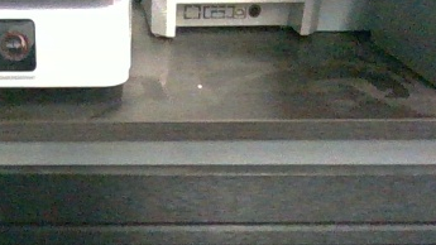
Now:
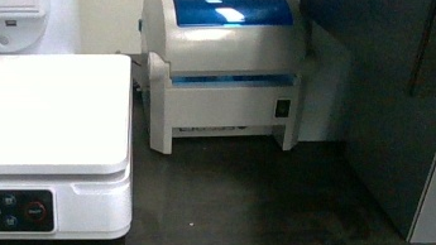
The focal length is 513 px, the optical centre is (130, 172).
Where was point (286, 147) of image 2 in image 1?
[304, 30]
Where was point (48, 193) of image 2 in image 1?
[30, 23]
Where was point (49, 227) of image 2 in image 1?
[31, 66]
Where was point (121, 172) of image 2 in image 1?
[118, 5]
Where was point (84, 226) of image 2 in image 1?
[71, 64]
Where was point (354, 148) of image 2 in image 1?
[383, 25]
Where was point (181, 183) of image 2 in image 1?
[187, 60]
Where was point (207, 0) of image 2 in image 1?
out of view
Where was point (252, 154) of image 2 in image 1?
[266, 40]
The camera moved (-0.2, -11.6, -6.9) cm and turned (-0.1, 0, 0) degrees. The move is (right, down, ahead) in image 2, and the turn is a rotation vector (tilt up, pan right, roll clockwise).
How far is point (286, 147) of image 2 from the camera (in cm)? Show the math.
In image 1: (304, 30)
Lens distortion: small
Corrected for the turn = (304, 30) rotated by (0.1, 0, 0) degrees = (304, 29)
Shift in y = 29 − 147 = -118 px
Pixels from centre = 29 − 172 = -143 px
Depth = (focal length × move down − pixels from centre × move ahead) ÷ shift = (513 × (-11.6) − (-143) × (-6.9)) ÷ (-118) = (-5950.8 − 986.7) ÷ (-118) = -6937.5 ÷ (-118) = 58.8 cm
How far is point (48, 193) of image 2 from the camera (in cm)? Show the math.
In image 1: (30, 23)
Lens distortion: small
Corrected for the turn = (30, 23) rotated by (0.1, 0, 0) degrees = (30, 22)
Shift in y = 22 − 193 = -171 px
Pixels from centre = 22 − 172 = -150 px
Depth = (focal length × move down − pixels from centre × move ahead) ÷ shift = (513 × (-11.6) − (-150) × (-6.9)) ÷ (-171) = (-5950.8 − 1035) ÷ (-171) = -6985.8 ÷ (-171) = 40.9 cm
